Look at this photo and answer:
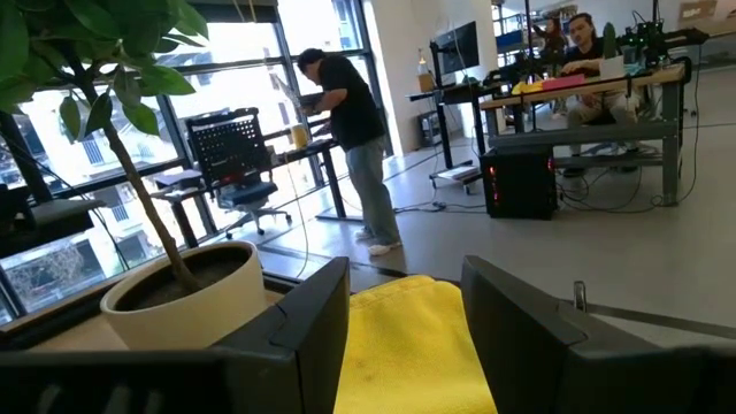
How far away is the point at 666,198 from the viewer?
2556mm

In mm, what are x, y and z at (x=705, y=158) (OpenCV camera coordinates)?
(2739, -420, 3045)

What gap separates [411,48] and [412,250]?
12.565 ft

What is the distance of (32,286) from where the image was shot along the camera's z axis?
2.94 metres

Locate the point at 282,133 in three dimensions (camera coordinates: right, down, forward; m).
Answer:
(-0.836, -0.689, 3.422)

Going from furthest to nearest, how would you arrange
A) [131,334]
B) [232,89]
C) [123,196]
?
[232,89]
[123,196]
[131,334]

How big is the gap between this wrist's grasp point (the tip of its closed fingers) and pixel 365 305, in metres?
0.20

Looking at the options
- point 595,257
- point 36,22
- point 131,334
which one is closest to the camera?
point 36,22

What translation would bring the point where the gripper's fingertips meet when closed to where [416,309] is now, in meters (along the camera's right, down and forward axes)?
(0.023, 0.058, 0.175)

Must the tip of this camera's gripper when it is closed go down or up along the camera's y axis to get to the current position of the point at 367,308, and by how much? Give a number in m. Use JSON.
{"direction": "down", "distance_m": 0.060}

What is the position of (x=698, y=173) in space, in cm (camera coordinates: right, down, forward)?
(248.1, -27.4, 281.5)

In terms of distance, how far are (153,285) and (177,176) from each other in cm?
241.0

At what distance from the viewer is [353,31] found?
202.67 inches

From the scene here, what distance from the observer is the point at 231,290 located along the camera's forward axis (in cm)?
31.0

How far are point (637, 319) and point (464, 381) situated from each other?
1744mm

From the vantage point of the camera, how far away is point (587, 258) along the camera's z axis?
2.09 m

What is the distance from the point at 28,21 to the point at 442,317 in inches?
12.81

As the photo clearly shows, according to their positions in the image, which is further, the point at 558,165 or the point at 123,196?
the point at 123,196

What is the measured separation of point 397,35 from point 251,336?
19.077ft

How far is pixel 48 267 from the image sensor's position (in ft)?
9.88

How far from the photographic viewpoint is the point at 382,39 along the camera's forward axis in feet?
16.81

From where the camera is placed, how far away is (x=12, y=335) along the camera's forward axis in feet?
1.96

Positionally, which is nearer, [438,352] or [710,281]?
[438,352]

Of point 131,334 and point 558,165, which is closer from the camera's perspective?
point 131,334

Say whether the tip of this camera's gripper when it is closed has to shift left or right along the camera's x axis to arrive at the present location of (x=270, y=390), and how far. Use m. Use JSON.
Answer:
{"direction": "left", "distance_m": 0.023}

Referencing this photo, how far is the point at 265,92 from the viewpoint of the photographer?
4.12m
